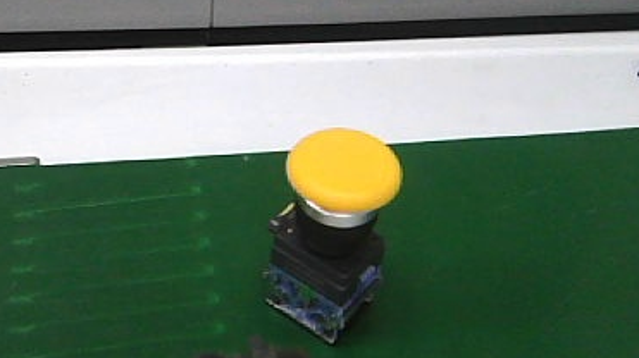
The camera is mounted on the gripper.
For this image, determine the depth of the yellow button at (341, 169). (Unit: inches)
11.3 in.
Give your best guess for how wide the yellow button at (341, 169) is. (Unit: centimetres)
3.9 cm.
